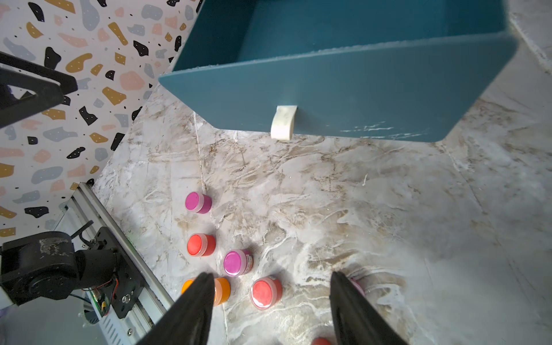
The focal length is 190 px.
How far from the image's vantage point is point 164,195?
0.417 meters

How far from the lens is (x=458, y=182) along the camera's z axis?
0.232 metres

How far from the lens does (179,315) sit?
6.7 cm

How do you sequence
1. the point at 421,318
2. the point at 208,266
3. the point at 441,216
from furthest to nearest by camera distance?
the point at 208,266 → the point at 441,216 → the point at 421,318

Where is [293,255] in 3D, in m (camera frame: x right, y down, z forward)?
(0.032, 0.112, 0.277)

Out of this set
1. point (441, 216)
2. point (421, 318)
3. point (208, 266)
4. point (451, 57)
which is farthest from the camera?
point (208, 266)

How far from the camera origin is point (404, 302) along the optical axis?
0.217 m

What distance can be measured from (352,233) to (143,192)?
446 mm

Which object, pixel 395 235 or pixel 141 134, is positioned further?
pixel 141 134

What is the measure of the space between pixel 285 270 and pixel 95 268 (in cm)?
35.2

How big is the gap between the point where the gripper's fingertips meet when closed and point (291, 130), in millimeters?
80

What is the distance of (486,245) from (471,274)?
0.112 feet

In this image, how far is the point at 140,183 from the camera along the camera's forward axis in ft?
1.507

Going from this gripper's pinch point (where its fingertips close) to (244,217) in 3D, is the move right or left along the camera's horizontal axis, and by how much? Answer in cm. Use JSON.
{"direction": "left", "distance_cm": 4.7}

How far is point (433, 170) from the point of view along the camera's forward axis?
24.5 centimetres

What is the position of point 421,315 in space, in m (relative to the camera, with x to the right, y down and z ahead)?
(0.162, 0.145, 0.208)

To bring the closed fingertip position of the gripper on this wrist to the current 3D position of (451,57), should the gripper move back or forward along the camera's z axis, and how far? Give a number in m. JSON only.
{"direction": "back", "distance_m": 0.026}

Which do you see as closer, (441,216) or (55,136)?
(441,216)

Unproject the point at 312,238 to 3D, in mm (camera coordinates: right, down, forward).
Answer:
(58, 88, 275)

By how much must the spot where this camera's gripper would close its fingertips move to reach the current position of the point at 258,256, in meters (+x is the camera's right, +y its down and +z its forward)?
(-0.022, 0.071, 0.202)

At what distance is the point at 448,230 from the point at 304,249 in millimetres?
170

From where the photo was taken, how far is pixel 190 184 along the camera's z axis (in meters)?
0.398

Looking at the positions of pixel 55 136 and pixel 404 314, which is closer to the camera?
pixel 404 314

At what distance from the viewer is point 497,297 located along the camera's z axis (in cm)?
19.2

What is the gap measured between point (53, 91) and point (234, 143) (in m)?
0.250

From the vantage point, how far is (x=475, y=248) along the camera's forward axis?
0.683 feet

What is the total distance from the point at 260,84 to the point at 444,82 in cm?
8.6
